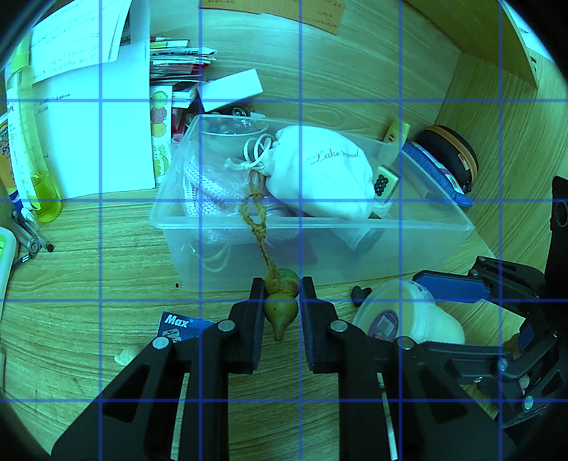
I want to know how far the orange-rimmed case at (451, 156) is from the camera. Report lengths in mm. The orange-rimmed case at (451, 156) sits 304 millimetres from the camera.
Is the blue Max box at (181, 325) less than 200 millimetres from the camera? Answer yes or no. yes
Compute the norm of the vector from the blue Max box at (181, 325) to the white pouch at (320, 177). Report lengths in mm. The distance from the blue Max box at (181, 325) to the white pouch at (320, 177) is 122 millimetres.
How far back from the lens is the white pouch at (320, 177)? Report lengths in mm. The white pouch at (320, 177) is at a depth of 126 millimetres.
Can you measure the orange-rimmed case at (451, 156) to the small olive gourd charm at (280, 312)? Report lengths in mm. The distance of the orange-rimmed case at (451, 156) from the small olive gourd charm at (280, 312) is about 417 millimetres.
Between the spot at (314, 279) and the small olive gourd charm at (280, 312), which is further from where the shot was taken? As for the small olive gourd charm at (280, 312) and the spot at (314, 279), the farther away is the spot at (314, 279).
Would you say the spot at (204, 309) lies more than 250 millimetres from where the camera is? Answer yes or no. no
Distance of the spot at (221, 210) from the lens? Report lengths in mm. From where the picture was taken, the spot at (221, 210) is about 117 millimetres away.
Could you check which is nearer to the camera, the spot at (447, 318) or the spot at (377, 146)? From the camera's viewpoint, the closer of the spot at (447, 318) and the spot at (377, 146) is the spot at (447, 318).
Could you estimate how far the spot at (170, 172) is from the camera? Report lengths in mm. The distance from the camera to the spot at (170, 172) is 110 millimetres.
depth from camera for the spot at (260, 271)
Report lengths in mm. From where the picture was taken, the spot at (260, 271) is about 132 millimetres away.
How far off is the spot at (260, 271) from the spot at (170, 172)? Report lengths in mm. The actual distance between the spot at (170, 172) and the spot at (260, 271) is close to 80 millimetres.
